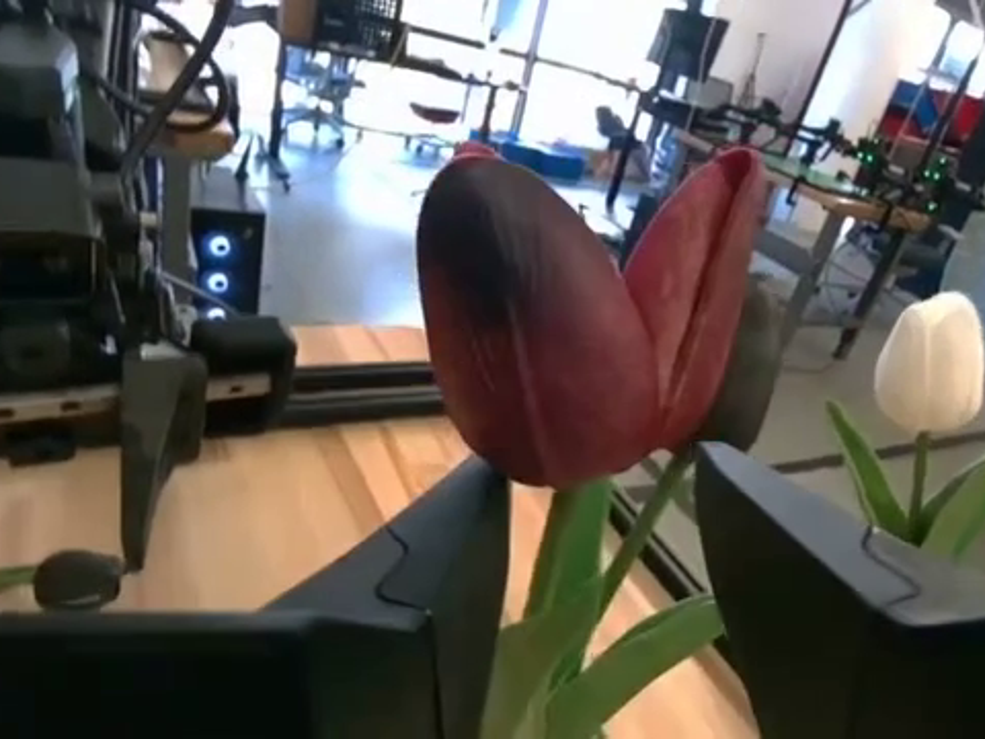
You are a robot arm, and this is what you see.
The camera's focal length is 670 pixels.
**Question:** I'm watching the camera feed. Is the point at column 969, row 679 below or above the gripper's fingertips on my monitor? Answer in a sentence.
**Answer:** In the picture, the point at column 969, row 679 is below the gripper's fingertips.

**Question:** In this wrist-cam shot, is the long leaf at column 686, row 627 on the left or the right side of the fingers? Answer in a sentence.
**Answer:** With respect to the fingers, the long leaf at column 686, row 627 is located on the right.

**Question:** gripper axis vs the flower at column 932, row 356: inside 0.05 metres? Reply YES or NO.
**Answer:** NO

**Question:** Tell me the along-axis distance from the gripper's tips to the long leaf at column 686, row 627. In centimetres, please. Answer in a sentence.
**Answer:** The long leaf at column 686, row 627 lies ahead of the gripper tips, along the gripper axis, by 2.9 centimetres.

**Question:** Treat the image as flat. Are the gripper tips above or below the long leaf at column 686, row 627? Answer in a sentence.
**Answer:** The gripper tips appear above the long leaf at column 686, row 627 in the image.

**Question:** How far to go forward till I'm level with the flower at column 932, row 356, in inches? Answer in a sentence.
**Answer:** In the pointing direction, the distance still to close between the jaws and the flower at column 932, row 356 is 4.2 inches.

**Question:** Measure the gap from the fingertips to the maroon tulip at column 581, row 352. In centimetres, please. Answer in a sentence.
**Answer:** Measured at the fingertips, my distance to the maroon tulip at column 581, row 352 is 2.7 centimetres.

